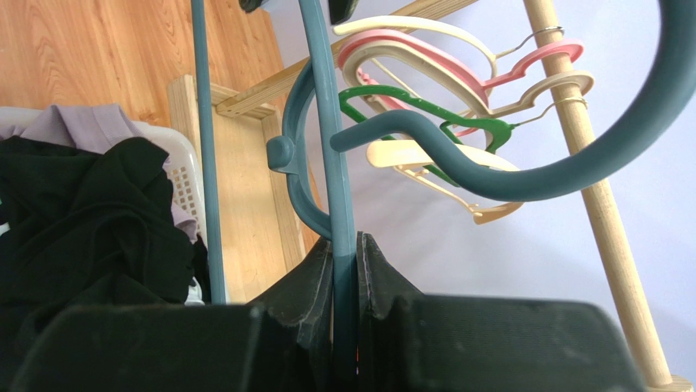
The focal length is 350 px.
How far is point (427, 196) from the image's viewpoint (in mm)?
783

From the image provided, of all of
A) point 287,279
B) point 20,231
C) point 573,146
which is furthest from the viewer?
point 573,146

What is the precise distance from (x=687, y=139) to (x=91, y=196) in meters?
0.848

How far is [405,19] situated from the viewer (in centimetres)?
34.4

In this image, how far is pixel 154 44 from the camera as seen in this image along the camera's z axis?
60.2cm

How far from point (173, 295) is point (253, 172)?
1.366 ft

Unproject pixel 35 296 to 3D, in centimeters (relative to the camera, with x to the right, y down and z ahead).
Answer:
(-23.6, 7.8, 26.6)

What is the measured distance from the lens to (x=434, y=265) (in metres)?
0.794

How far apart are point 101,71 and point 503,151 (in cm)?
71.5

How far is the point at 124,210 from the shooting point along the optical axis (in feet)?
1.066

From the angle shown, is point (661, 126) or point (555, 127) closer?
point (661, 126)

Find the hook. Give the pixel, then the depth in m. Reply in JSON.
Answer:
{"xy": [572, 163], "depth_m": 0.075}

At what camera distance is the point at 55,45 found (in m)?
0.470

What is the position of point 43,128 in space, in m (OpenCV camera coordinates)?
(-0.286, -0.063, 0.330)

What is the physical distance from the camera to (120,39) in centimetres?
55.2

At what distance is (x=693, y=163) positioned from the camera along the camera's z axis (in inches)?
22.88

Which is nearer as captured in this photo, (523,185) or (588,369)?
(588,369)

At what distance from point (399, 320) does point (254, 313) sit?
0.55 inches
